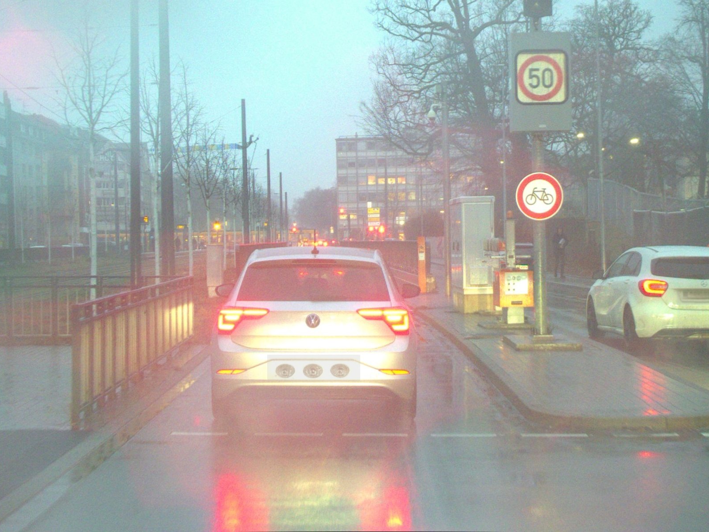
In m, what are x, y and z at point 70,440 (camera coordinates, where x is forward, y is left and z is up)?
(11.39, 2.13, -1.30)

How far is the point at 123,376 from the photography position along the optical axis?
45.0 feet

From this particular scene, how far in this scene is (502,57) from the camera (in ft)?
62.2

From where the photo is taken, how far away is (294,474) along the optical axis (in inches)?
454

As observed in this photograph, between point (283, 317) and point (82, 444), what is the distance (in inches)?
70.5

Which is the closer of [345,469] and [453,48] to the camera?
[345,469]

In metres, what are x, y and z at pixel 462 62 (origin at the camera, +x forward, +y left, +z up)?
(18.98, -1.36, 2.53)

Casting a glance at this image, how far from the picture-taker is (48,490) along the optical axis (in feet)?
30.1

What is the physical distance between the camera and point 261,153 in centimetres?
1162

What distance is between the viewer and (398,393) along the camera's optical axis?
11572 mm

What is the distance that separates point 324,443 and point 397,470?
1.96 ft

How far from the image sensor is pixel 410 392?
11606mm

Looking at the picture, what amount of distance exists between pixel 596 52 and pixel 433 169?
97.7 inches

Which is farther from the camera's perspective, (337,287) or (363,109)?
(363,109)

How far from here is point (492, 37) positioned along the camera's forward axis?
18894mm

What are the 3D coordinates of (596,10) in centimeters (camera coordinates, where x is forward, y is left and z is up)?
(1864, -297, 311)

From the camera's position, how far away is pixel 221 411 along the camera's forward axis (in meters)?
11.6

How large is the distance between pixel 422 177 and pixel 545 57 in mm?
2131

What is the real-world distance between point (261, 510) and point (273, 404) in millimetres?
805

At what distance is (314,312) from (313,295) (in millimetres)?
137
